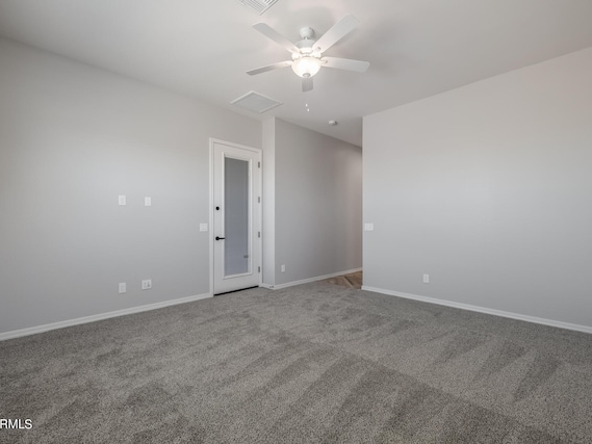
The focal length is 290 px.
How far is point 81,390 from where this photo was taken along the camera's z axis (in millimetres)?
1881

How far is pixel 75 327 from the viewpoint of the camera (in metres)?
3.01

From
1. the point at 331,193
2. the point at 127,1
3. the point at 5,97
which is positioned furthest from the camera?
the point at 331,193

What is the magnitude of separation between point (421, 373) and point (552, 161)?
9.05 feet

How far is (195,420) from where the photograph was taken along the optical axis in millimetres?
1617

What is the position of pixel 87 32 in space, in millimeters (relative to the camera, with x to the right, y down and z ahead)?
(-1938, -1762, 2649)

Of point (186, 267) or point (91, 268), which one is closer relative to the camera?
point (91, 268)

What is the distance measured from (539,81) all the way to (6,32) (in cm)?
543

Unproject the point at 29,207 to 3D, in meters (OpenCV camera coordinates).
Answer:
(-2.64, -0.14, 2.81)

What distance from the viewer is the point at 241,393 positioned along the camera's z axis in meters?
1.87

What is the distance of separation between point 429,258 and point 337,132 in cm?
298

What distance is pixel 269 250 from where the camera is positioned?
4897 mm

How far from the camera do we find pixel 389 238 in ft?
14.7

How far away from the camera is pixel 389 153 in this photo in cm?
448

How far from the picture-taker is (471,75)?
3.46 meters

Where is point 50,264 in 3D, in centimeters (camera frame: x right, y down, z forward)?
(-253, 44, 293)

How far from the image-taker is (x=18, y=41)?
109 inches

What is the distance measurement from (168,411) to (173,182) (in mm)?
2889

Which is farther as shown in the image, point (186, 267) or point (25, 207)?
point (186, 267)

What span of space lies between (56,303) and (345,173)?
206 inches

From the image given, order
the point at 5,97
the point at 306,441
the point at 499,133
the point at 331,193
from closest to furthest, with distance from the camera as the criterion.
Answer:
1. the point at 306,441
2. the point at 5,97
3. the point at 499,133
4. the point at 331,193

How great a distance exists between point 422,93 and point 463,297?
2777 mm

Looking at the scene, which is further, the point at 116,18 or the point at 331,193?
the point at 331,193
